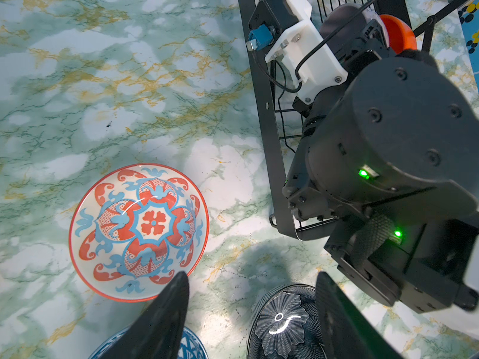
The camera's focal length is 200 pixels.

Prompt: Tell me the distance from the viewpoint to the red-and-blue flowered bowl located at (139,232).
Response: 24.8 cm

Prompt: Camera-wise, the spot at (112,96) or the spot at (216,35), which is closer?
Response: The spot at (112,96)

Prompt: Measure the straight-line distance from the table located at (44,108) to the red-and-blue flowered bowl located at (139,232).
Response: 17.2 cm

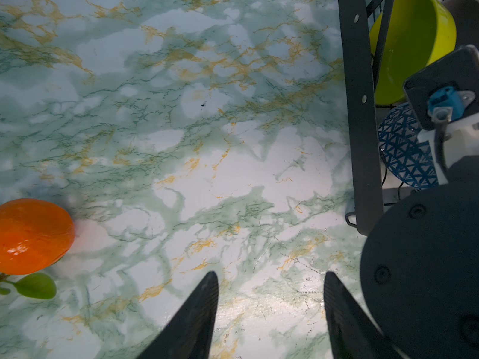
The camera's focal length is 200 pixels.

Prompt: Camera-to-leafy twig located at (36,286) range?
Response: 23.2 cm

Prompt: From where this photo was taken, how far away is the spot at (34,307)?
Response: 24.5 cm

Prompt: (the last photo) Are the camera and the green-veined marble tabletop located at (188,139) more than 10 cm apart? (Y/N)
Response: Y

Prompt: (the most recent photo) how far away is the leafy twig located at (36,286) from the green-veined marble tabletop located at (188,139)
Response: 19.8 cm

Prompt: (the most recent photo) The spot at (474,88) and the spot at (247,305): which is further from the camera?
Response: The spot at (247,305)

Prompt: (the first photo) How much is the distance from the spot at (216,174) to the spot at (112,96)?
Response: 16.1 cm

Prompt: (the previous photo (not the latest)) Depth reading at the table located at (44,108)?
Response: 23.9 cm

